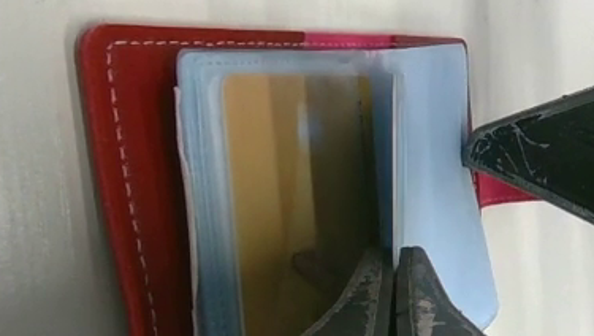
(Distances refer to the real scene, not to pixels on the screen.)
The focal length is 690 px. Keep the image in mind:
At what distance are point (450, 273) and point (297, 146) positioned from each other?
81mm

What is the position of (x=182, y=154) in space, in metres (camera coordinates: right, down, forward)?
(-0.019, -0.002, 0.122)

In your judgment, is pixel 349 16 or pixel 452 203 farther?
pixel 452 203

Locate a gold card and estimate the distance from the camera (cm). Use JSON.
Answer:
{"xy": [301, 190], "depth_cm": 14.9}

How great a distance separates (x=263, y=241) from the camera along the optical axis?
13.9 centimetres

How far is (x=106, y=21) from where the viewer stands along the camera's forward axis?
116 millimetres

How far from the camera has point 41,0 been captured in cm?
10.6

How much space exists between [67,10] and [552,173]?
147 millimetres

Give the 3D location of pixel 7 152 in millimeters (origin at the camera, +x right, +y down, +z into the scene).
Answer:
(-39, -2, 102)

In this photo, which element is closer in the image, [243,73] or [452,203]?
[243,73]

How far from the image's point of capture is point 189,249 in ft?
0.416

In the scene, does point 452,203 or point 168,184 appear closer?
point 168,184

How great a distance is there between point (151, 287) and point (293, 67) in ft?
0.183

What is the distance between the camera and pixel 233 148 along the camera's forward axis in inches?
5.19

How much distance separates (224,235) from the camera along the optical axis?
13.0 cm

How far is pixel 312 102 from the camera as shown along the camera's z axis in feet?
0.504

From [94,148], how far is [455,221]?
124 mm

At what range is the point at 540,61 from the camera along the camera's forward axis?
0.329 meters
